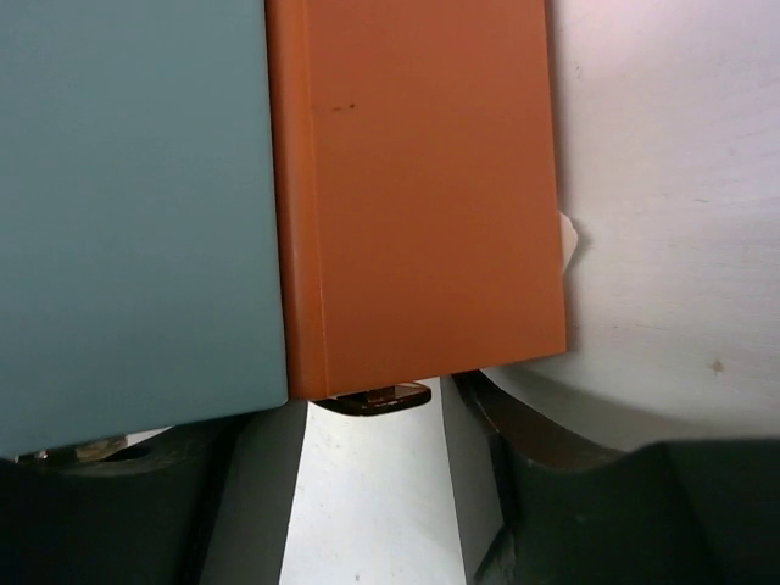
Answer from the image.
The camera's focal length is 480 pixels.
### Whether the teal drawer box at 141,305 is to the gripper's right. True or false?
False.

